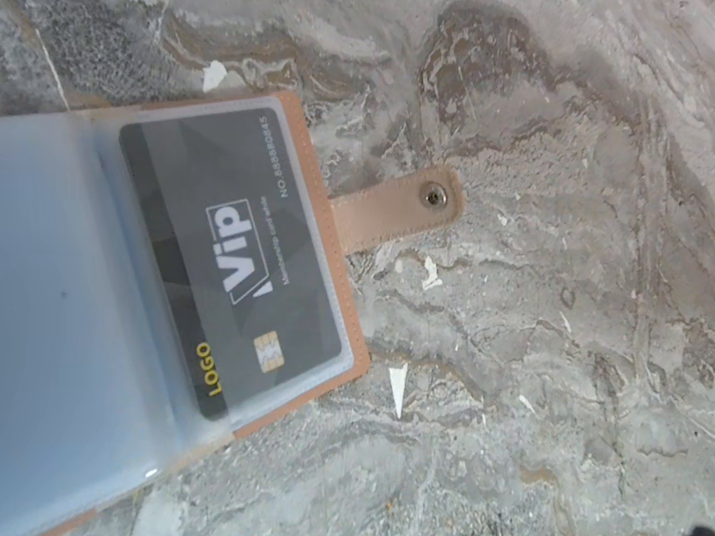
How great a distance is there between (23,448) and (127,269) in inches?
1.92

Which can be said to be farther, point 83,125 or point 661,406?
point 661,406

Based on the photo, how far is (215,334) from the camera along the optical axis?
184 mm

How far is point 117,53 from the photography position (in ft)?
0.610

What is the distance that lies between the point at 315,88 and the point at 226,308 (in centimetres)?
9.5

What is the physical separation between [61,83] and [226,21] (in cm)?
6.3

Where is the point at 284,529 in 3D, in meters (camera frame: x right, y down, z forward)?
(-0.024, 0.082, 0.202)

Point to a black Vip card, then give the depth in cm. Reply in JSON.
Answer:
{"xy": [236, 256], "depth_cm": 19.1}

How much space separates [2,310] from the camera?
15.1 cm

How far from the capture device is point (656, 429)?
358 mm

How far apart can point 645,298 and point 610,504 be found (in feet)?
0.414

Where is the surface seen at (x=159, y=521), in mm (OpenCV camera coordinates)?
(-58, 70, 179)

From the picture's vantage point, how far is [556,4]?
13.88 inches

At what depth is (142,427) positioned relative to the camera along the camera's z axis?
169 millimetres

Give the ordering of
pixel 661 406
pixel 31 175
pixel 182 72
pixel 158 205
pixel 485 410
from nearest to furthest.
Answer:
pixel 31 175
pixel 158 205
pixel 182 72
pixel 485 410
pixel 661 406

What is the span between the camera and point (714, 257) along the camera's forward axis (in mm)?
447

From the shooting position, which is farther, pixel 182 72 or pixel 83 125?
pixel 182 72

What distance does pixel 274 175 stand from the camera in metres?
0.202
